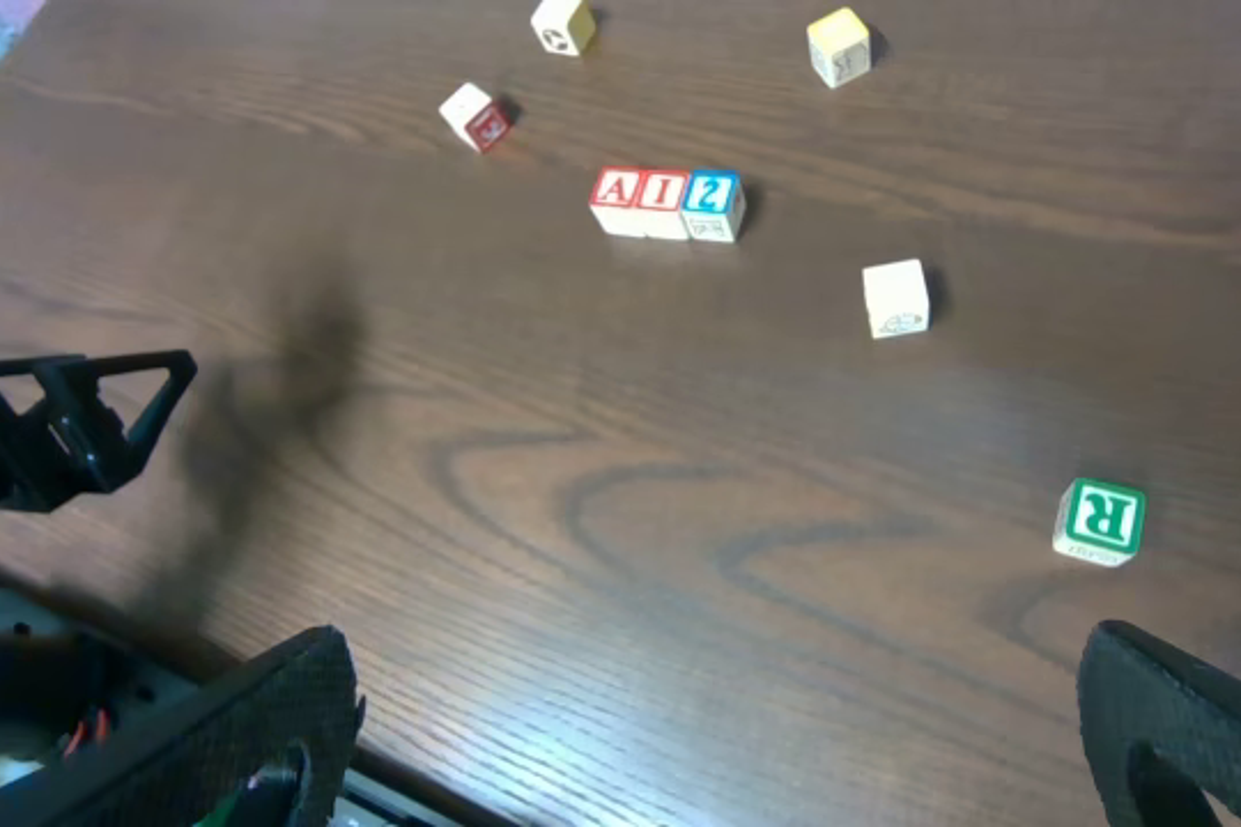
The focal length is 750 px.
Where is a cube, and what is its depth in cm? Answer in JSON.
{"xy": [899, 308], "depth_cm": 39.1}
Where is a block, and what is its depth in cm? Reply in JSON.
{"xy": [1104, 506], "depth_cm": 33.2}
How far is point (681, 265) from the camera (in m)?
0.468
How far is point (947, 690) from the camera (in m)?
0.347
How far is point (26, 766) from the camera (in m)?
0.386
